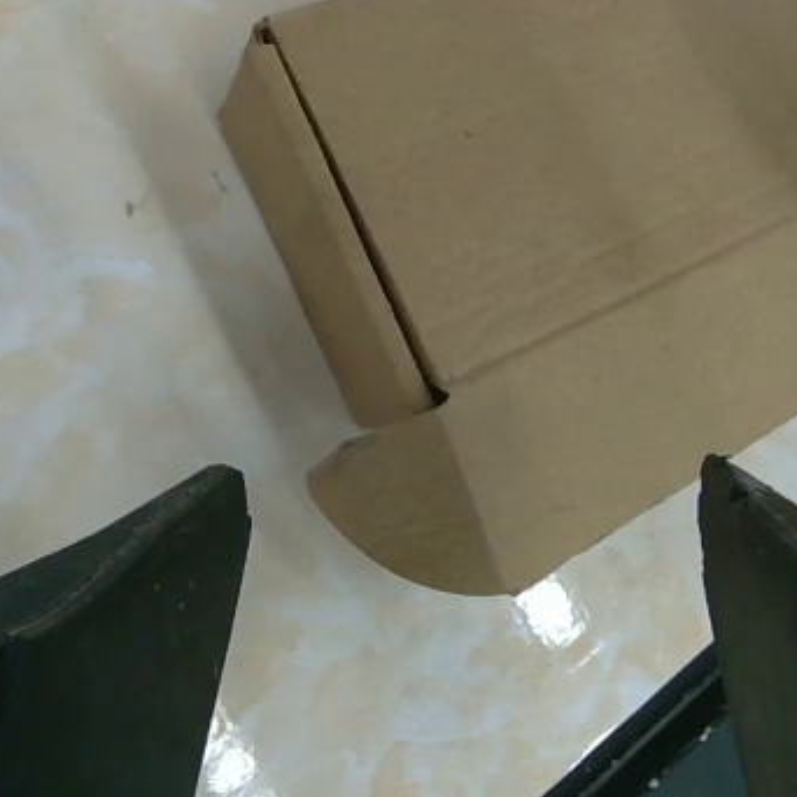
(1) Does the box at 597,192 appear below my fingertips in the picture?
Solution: No.
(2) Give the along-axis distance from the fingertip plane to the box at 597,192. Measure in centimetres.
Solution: Looks like 9.3 centimetres.
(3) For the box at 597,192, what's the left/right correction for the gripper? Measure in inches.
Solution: 1.2 inches to the right, more or less.
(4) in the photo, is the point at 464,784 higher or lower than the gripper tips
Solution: In the photo, the point at 464,784 appears lower than the gripper tips.
